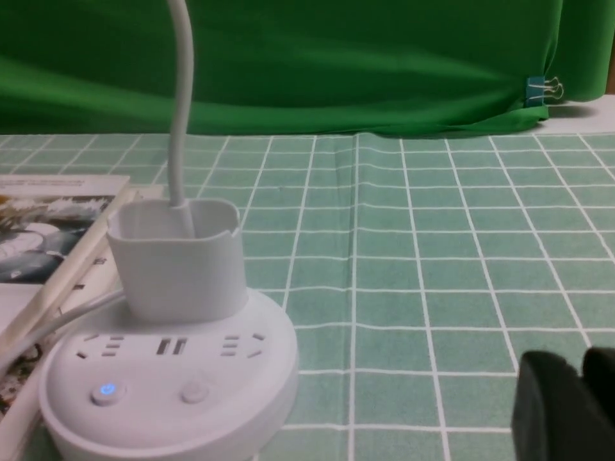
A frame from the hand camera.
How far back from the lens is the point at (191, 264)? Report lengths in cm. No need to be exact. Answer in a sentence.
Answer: The point at (191, 264) lies at roughly 32 centimeters from the camera.
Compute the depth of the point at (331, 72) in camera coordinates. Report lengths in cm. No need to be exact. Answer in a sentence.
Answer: Looking through the camera, the point at (331, 72) is about 65 centimeters away.
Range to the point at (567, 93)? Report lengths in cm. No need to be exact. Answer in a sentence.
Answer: Along the camera's viewing axis, the point at (567, 93) is 65 centimeters out.
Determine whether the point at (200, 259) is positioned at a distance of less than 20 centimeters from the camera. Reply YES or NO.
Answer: NO.
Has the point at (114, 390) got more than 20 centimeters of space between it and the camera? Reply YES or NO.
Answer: YES.
